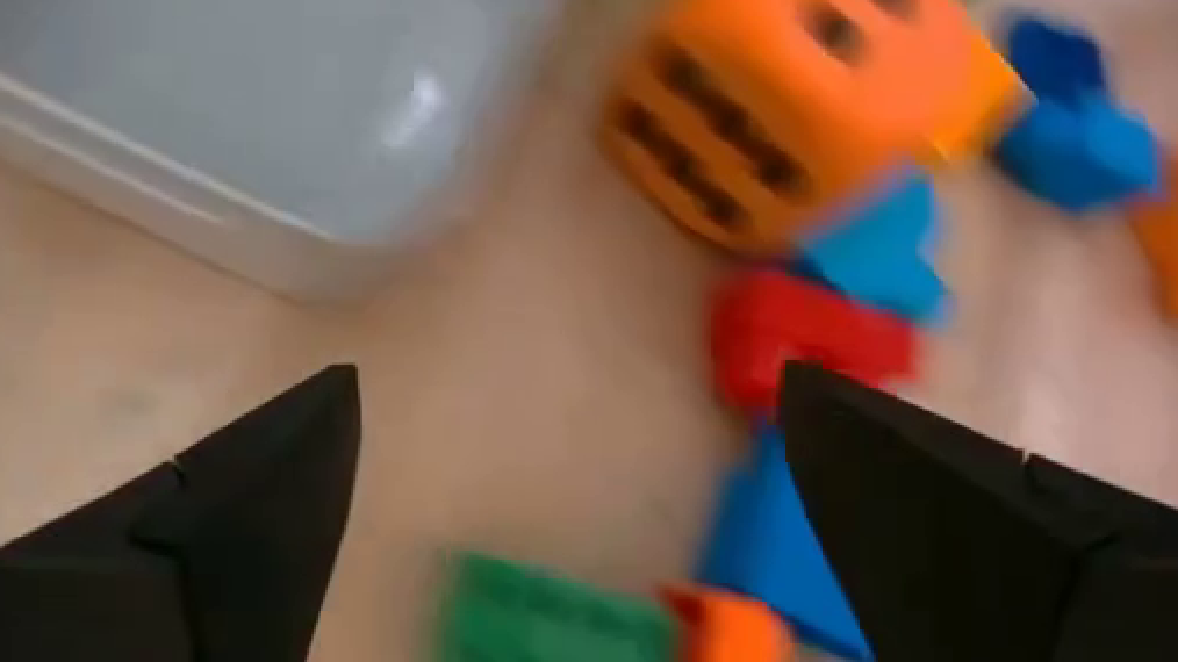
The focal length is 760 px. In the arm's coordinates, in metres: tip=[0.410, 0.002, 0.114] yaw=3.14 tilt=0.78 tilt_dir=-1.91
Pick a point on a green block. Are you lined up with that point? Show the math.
Green block: pixel (526, 619)
Going straight down, the gripper lands at: (401, 470)
Error right in the image ≈ 0.033 m
Error up in the image ≈ -0.039 m
Image right, in the arm's axes = (cos(yaw), sin(yaw)) = (cos(3.14), sin(3.14)) = (-1.000, 0.002)
Image up, in the arm's axes = (-sin(yaw), cos(yaw)) = (-0.002, -1.000)
Move = error right * image right + error up * image up = 0.033 * (-1.000, 0.002) + (-0.039) * (-0.002, -1.000) = (-0.033, 0.039) m
Target = tip + move = (0.410, 0.002) + (-0.033, 0.039) = (0.377, 0.041) m
Length of the move = sqrt((-0.033)^2 + 0.039^2) = 0.051 m
Lined up (within 0.02 m)? 0.051 >= 0.02, so no
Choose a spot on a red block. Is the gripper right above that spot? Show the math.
Red block: pixel (779, 319)
Going straight down, the gripper lands at: (401, 470)
Error right in the image ≈ 0.109 m
Error up in the image ≈ 0.044 m
Image right, in the arm's axes = (cos(yaw), sin(yaw)) = (cos(3.14), sin(3.14)) = (-1.000, 0.002)
Image up, in the arm's axes = (-sin(yaw), cos(yaw)) = (-0.002, -1.000)
Move = error right * image right + error up * image up = 0.109 * (-1.000, 0.002) + 0.044 * (-0.002, -1.000) = (-0.109, -0.044) m
Target = tip + move = (0.410, 0.002) + (-0.109, -0.044) = (0.301, -0.042) m
Length of the move = sqrt((-0.109)^2 + (-0.044)^2) = 0.118 m
Lined up (within 0.02 m)? 0.118 >= 0.02, so no
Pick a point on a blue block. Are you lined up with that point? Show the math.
Blue block: pixel (763, 563)
Going straight down, the gripper lands at: (401, 470)
Error right in the image ≈ 0.100 m
Error up in the image ≈ -0.026 m
Image right, in the arm's axes = (cos(yaw), sin(yaw)) = (cos(3.14), sin(3.14)) = (-1.000, 0.002)
Image up, in the arm's axes = (-sin(yaw), cos(yaw)) = (-0.002, -1.000)
Move = error right * image right + error up * image up = 0.100 * (-1.000, 0.002) + (-0.026) * (-0.002, -1.000) = (-0.100, 0.026) m
Target = tip + move = (0.410, 0.002) + (-0.100, 0.026) = (0.310, 0.028) m
Length of the move = sqrt((-0.100)^2 + 0.026^2) = 0.103 m
Lined up (within 0.02 m)? 0.103 >= 0.02, so no
